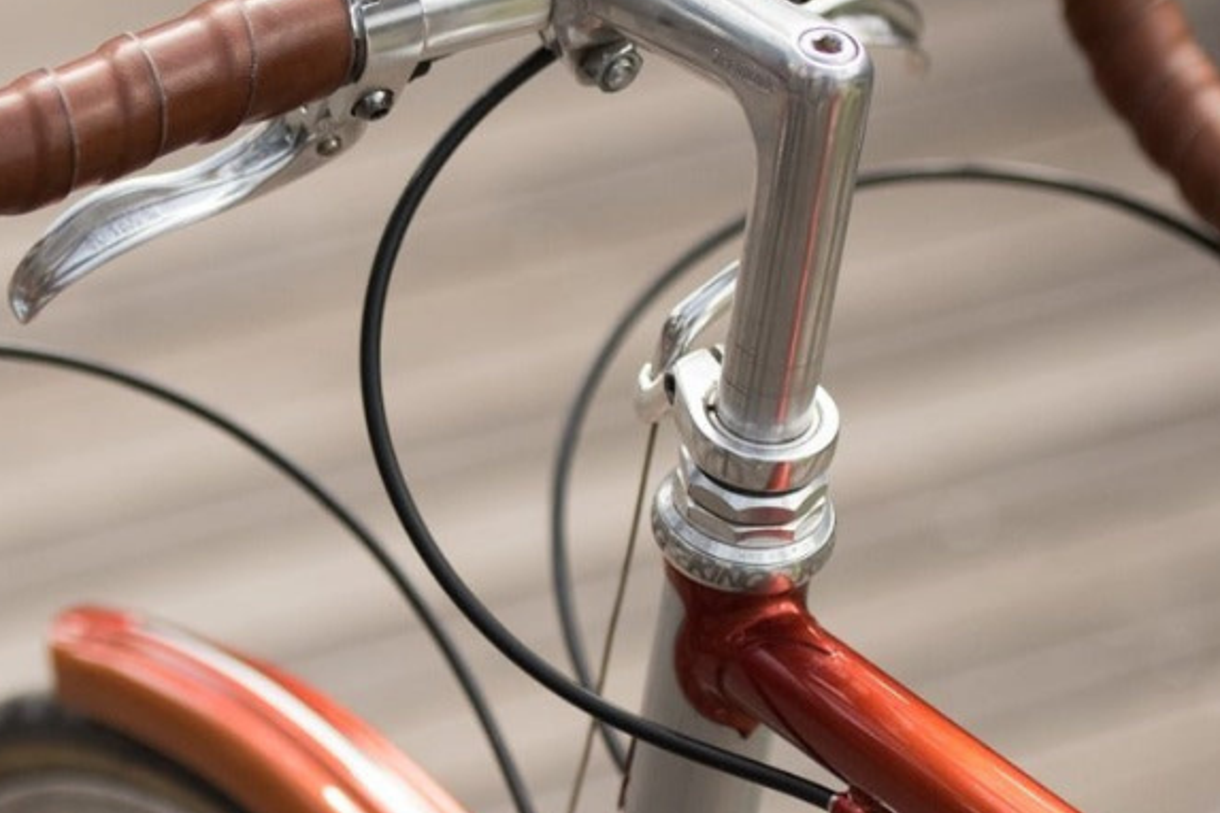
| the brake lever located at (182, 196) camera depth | 868 mm |
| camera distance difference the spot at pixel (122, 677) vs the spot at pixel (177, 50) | 292 mm |
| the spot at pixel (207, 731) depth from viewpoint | 1124 mm |
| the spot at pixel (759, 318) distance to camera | 867 mm |
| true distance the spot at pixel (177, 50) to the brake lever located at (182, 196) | 33 mm |
